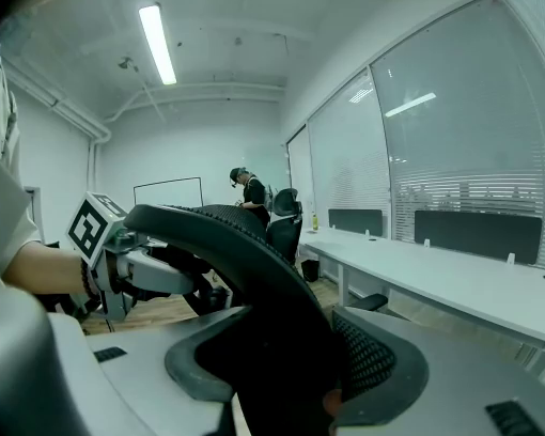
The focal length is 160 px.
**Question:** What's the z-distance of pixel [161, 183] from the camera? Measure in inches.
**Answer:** 103in

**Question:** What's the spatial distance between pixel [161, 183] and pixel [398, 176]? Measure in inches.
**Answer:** 131in

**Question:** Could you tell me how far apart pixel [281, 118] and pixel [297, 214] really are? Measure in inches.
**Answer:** 115in

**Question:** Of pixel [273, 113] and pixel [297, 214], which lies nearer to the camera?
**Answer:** Pixel [297, 214]

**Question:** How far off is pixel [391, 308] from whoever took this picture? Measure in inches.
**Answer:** 46in

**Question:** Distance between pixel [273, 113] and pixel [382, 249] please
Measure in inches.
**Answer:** 137in

